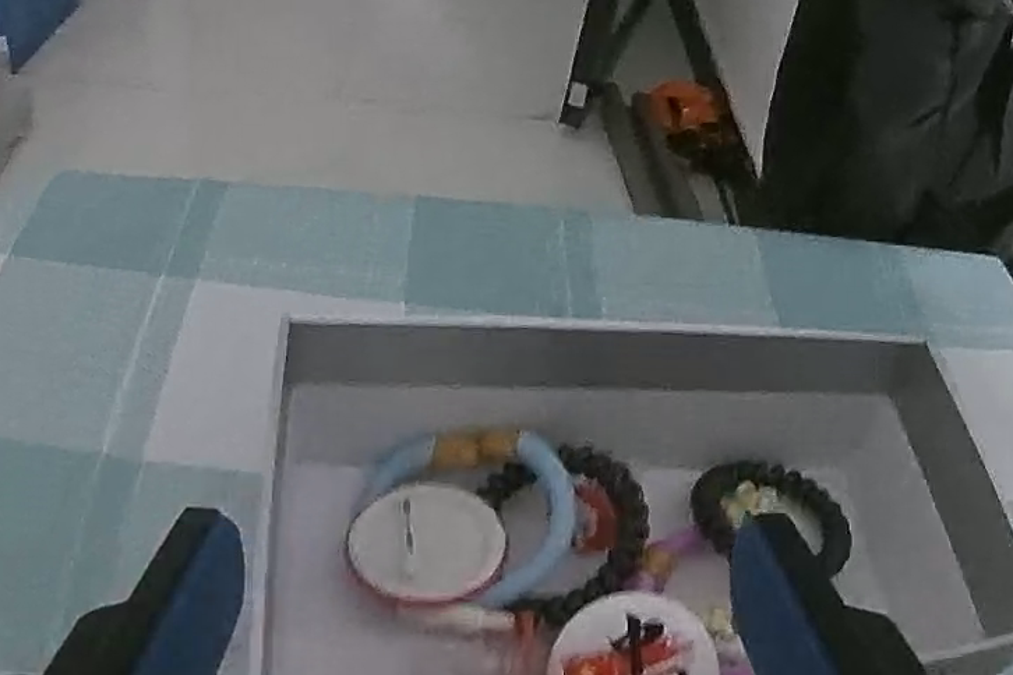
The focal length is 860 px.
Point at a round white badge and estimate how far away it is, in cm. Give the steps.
Location: (424, 544)
Endpoints: (346, 543), (505, 543)
Size in pixels = 505 - 346 = 159 px
Physical size ~ 4.1 cm
Distance from the camera = focal length * physical size / size in pixels = 860 * 4.1 / 159 = 22.2 cm
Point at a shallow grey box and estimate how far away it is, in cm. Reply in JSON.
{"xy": [867, 419], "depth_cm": 24.6}
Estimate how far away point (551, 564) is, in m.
0.208
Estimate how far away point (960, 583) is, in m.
0.200
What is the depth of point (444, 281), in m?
0.308
